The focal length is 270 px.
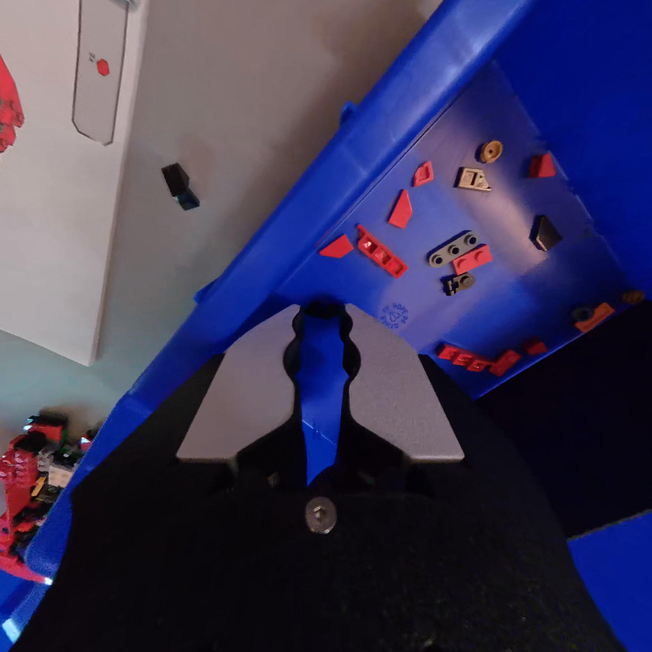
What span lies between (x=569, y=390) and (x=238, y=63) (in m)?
0.20

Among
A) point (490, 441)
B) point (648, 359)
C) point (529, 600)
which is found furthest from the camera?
point (648, 359)

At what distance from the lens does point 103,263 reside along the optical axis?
145 mm

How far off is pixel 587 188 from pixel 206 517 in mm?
167

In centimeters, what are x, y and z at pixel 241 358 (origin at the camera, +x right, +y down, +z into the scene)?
(-2.8, 1.1, 9.2)

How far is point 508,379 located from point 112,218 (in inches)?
8.94

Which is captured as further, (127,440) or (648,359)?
(648,359)

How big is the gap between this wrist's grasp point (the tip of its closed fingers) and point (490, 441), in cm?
9.6

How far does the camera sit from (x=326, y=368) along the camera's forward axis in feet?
0.54

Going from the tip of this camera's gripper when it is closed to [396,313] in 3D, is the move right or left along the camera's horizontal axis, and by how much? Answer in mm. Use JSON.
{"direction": "right", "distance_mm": 39}

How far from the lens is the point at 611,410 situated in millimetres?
112

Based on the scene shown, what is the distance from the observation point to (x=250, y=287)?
0.09 metres

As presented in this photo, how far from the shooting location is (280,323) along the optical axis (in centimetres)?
11.0

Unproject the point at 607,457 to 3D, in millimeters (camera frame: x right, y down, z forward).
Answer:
(106, 50, 104)

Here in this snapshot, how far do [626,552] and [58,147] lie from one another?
38.0 centimetres

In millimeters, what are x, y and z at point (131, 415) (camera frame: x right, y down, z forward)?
(-83, 38, 116)

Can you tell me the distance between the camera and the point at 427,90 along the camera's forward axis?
2.66 inches

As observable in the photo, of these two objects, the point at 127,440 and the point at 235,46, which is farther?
the point at 235,46

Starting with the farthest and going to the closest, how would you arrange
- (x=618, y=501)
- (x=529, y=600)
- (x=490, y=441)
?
(x=618, y=501) → (x=490, y=441) → (x=529, y=600)

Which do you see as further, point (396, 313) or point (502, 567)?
point (396, 313)

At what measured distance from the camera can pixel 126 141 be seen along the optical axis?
12.0 centimetres

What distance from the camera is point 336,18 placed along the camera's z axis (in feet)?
0.33

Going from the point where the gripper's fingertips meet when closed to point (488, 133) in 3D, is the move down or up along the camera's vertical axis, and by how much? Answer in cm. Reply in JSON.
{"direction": "up", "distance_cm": 6.7}

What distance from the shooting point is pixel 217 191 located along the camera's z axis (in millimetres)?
127

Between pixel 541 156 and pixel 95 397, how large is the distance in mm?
279

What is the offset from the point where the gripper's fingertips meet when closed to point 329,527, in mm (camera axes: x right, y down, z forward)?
(2, 47, -93)

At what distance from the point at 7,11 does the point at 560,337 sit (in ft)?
0.91
